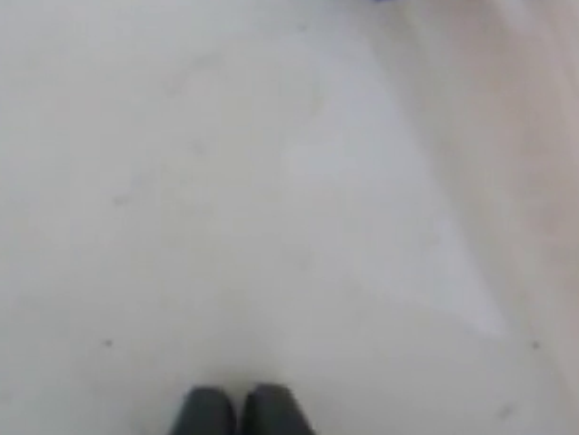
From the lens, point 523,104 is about 12.4 centimeters away.
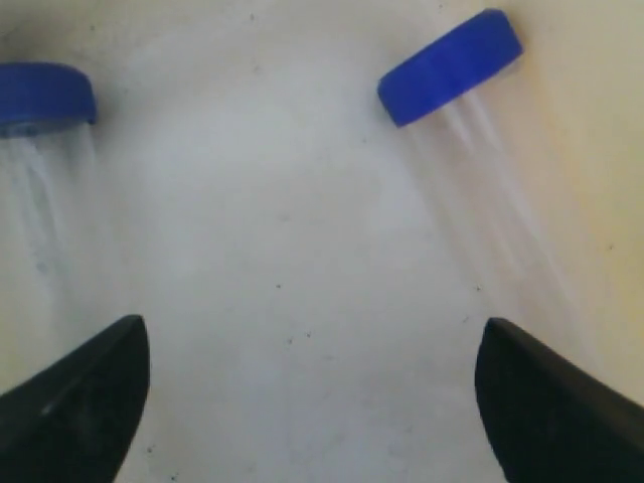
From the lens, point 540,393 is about 9.2 centimeters away.
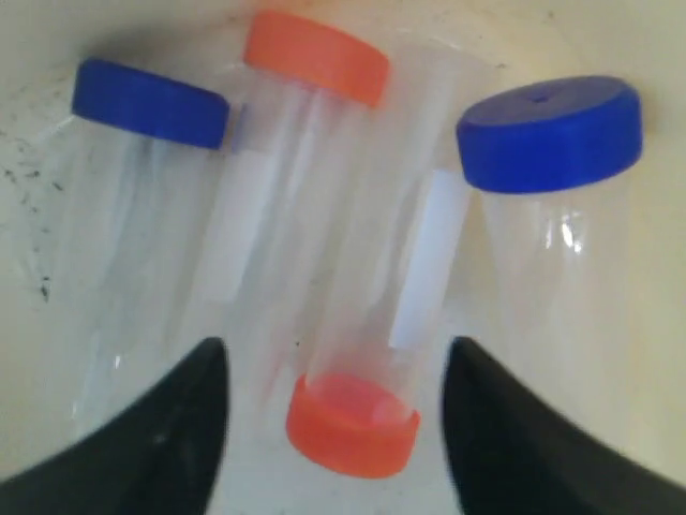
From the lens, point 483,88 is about 13.1 centimeters away.
